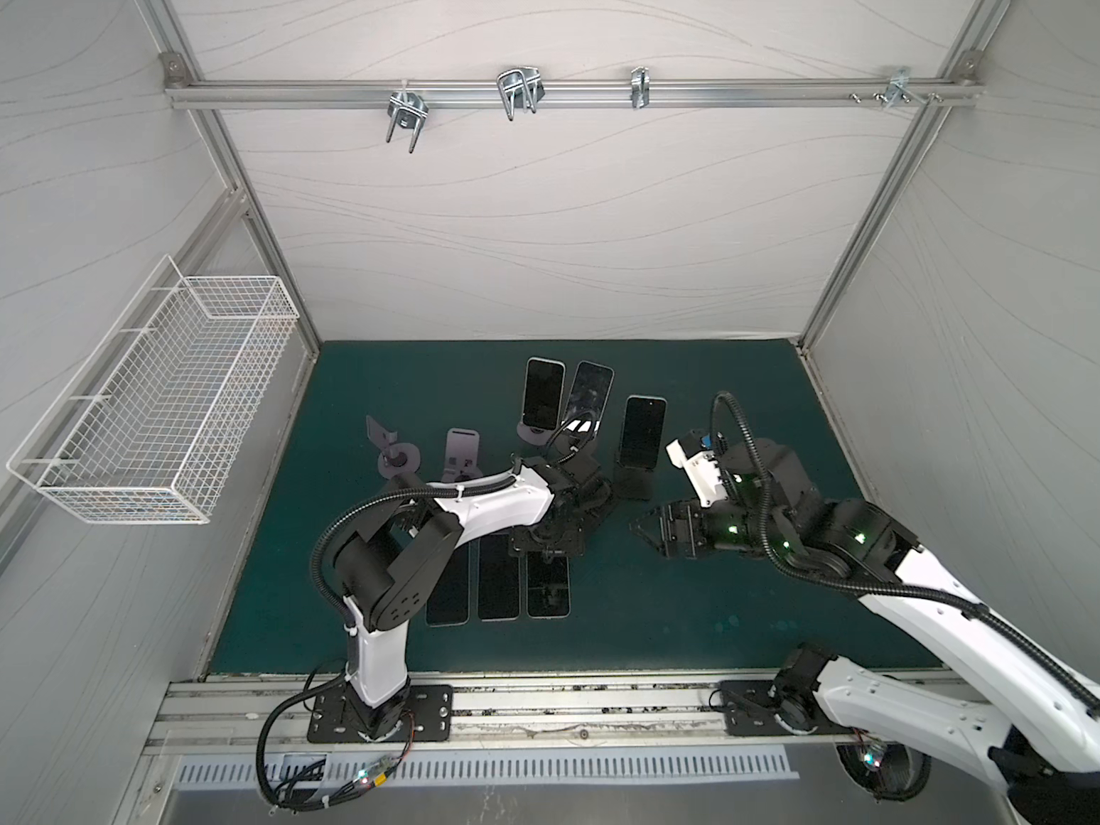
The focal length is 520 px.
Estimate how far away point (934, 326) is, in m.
0.89
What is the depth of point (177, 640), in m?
0.79
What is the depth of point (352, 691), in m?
0.63
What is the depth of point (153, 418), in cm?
70.2
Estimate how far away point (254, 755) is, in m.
0.68
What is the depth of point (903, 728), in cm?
55.2
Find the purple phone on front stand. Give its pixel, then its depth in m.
(498, 574), 0.870 m
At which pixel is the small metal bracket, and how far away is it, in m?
(640, 91), 0.803 m
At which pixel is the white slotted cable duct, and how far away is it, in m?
(223, 775), 0.705 m
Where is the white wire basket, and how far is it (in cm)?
(147, 428), 68.9 cm
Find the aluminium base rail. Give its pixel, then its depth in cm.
(492, 709), 76.5 cm
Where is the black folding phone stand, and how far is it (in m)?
(585, 521), 0.919 m
